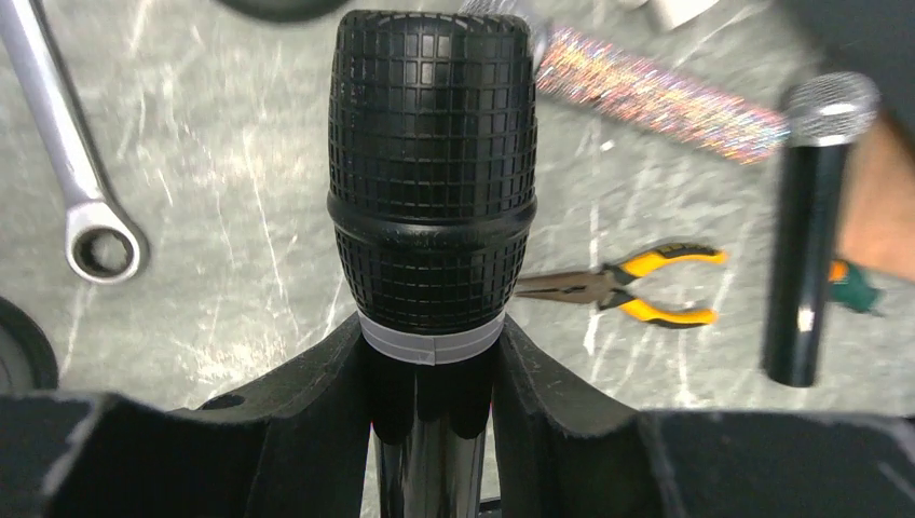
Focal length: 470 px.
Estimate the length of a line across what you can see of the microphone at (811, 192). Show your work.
True span ~ 23.2 cm
Opposite edges: (769, 377), (839, 73)
Span in the image = sqrt((839 - 769)**2 + (377 - 73)**2) = 312 px
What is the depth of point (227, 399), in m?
0.08
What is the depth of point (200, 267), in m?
0.27
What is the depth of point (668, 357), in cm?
36.5
